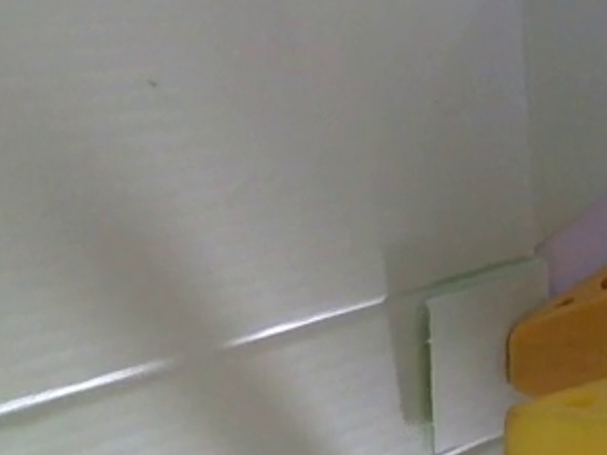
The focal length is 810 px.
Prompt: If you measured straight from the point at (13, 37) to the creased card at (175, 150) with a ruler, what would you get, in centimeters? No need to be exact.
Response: 3 cm

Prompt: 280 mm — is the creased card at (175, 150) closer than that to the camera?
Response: yes

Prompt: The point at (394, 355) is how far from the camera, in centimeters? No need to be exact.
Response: 17 cm

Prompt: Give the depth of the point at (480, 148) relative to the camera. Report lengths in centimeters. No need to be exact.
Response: 18 cm

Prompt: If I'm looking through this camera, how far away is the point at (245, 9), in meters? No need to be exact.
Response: 0.14 m

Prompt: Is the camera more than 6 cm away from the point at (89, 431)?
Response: yes

